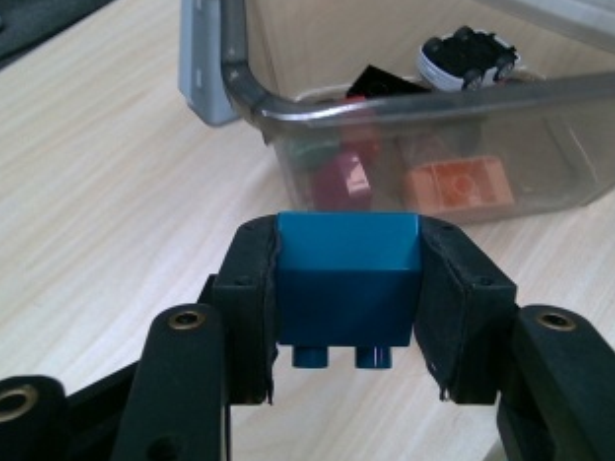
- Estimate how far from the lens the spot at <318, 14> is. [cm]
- 36.2 cm
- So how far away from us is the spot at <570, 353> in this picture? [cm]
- 6.2 cm
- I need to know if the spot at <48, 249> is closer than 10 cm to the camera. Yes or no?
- no
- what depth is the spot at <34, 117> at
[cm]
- 32.4 cm
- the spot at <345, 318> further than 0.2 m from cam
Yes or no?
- no
